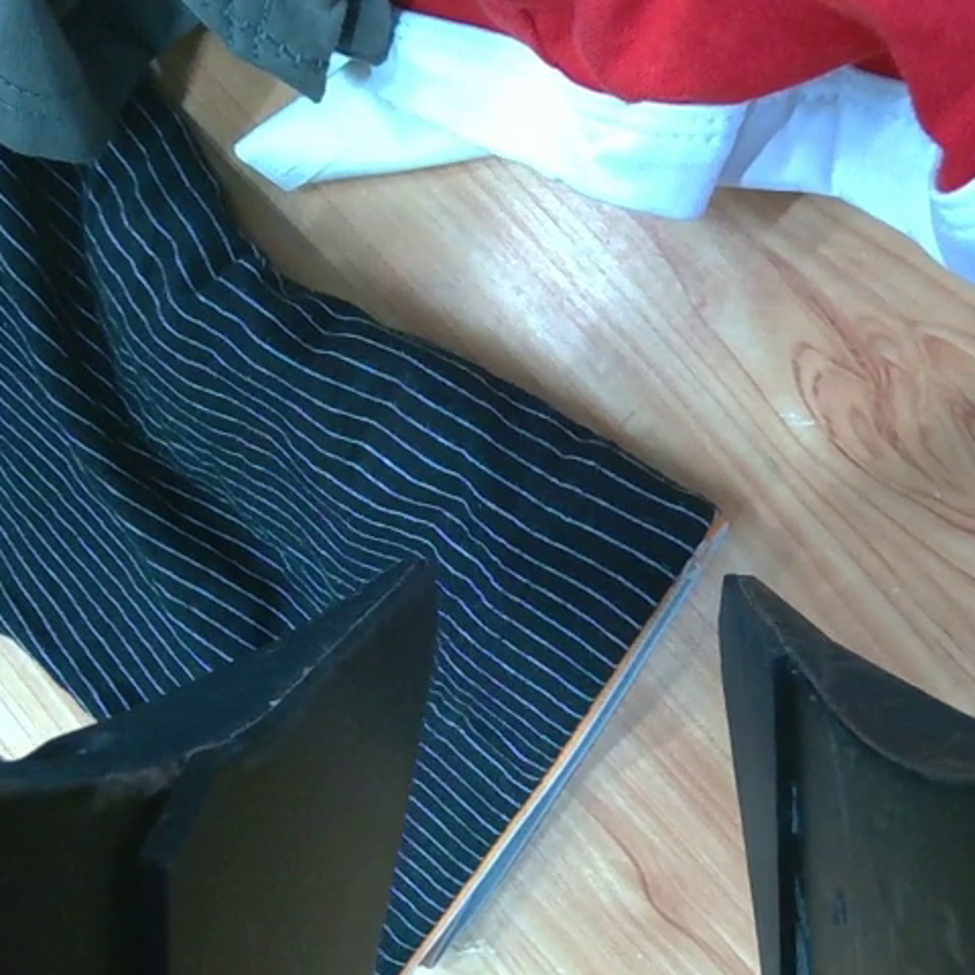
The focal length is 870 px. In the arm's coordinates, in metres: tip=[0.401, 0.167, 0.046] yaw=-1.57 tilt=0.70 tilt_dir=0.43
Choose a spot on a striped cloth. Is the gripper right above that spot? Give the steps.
Striped cloth: at (141, 447)
Going straight down, the gripper lands at: (610, 553)
Offset right in the picture ≈ -0.121 m
Offset up in the picture ≈ 0.012 m
Picture right, in the arm's axes = (cos(yaw), sin(yaw)) = (cos(-1.57), sin(-1.57)) = (0.001, -1.000)
Picture up, in the arm's axes = (-sin(yaw), cos(yaw)) = (1.000, 0.001)
Move = offset right × picture right + offset up × picture up = -0.121 × (0.001, -1.000) + 0.012 × (1.000, 0.001) = (0.012, 0.121) m
Target = tip + move = (0.401, 0.167) + (0.012, 0.121) = (0.413, 0.288) m
Distance to move = √(0.012² + 0.121²) = 0.122 m
Lined up (within 0.02 m)? 0.122 ≥ 0.02, so no
